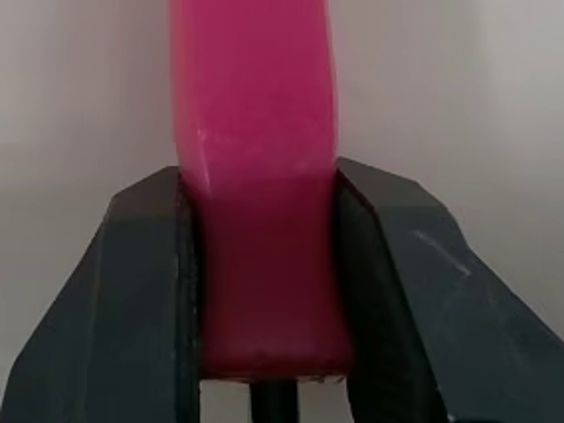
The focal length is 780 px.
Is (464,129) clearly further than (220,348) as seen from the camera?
Yes

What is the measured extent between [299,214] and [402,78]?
3.6cm

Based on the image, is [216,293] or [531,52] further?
[531,52]

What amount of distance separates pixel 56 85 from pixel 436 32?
0.184 feet

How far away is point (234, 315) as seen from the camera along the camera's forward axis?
8.3cm

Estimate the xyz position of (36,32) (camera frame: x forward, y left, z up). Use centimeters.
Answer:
(10.9, 3.6, 2.6)

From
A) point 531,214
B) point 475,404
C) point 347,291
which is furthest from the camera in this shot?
point 531,214

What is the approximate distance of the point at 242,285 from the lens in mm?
84

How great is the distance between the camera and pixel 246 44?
9.0cm

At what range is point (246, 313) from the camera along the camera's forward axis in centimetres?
8.3

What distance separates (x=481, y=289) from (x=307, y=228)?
2.2cm

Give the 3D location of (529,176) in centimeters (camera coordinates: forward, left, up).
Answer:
(11.0, -3.4, 0.5)

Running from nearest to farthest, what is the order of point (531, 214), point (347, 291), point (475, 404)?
point (475, 404) → point (347, 291) → point (531, 214)

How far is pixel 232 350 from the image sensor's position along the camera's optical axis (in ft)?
0.270

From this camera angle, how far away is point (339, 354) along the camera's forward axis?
0.083 m

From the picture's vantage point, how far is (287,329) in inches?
3.26

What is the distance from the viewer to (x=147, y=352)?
6.4cm

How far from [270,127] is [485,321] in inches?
1.28

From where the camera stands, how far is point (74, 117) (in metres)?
0.107

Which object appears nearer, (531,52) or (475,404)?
(475,404)

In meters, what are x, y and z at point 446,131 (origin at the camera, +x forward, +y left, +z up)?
(0.111, -0.023, 0.011)
